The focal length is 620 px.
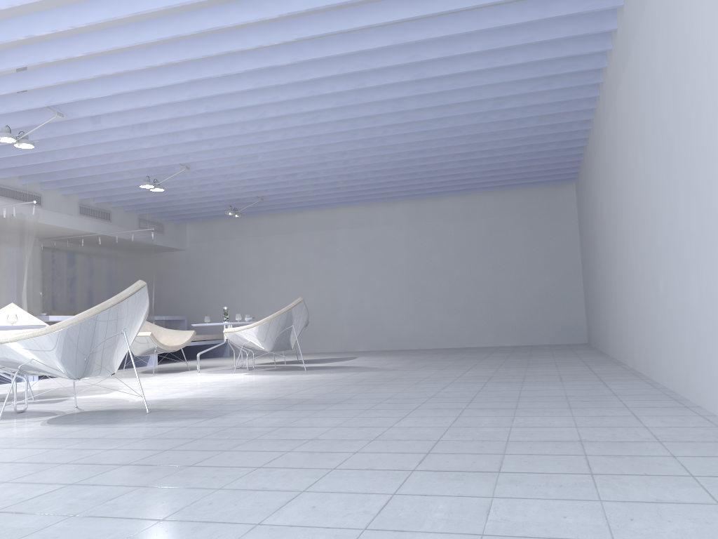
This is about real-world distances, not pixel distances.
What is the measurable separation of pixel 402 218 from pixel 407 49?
5855 mm

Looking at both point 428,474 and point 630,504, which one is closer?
point 630,504

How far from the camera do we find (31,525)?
1.48 m

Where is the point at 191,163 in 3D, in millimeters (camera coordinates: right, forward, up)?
(-2090, 7739, 1322)

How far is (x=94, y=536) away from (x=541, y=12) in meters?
4.13

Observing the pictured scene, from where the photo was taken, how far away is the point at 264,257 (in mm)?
11307

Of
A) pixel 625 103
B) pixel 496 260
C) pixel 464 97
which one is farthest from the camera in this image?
pixel 496 260

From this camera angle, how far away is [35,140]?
669cm

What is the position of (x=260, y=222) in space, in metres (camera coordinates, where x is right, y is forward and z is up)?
(-1.80, 11.38, 0.85)

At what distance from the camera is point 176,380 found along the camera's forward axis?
5937mm

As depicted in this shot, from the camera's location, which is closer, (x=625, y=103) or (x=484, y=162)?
(x=625, y=103)

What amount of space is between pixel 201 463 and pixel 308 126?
497 centimetres

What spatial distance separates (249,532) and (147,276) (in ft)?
26.8

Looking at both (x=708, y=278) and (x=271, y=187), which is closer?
(x=708, y=278)

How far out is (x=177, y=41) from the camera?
182 inches

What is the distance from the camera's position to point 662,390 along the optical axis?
3.45m

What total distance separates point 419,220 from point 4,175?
20.1 ft

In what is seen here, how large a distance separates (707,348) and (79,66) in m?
4.70

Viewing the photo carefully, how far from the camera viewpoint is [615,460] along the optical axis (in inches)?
73.3

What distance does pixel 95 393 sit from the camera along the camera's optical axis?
16.1ft

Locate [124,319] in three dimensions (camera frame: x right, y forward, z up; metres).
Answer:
(-1.34, 3.55, -0.29)

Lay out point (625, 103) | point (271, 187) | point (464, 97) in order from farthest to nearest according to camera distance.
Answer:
point (271, 187) → point (464, 97) → point (625, 103)

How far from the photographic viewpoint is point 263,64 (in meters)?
4.80
